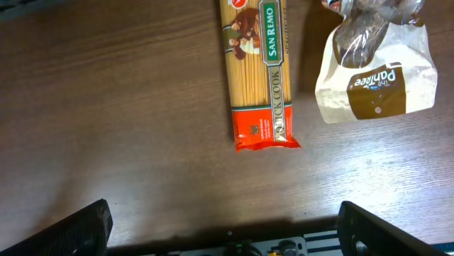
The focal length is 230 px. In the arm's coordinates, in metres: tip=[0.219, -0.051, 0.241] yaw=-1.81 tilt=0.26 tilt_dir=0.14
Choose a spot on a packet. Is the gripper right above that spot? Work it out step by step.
Packet: at (377, 80)
Going straight down, the gripper lands at: (242, 123)
Error right in the image ≈ 0.170 m
Error up in the image ≈ 0.058 m
Image right, in the arm's axes = (cos(yaw), sin(yaw)) = (cos(-1.81), sin(-1.81)) = (-0.237, -0.972)
Image up, in the arm's axes = (-sin(yaw), cos(yaw)) = (0.972, -0.237)
Move = error right × image right + error up × image up = 0.170 × (-0.237, -0.972) + 0.058 × (0.972, -0.237) = (0.016, -0.179) m
Goal = tip + move = (0.219, -0.051) + (0.016, -0.179) = (0.235, -0.230) m
Length of the move = √(0.016² + (-0.179)²) = 0.180 m
Lined up (within 0.02 m)? 0.180 ≥ 0.02, so no
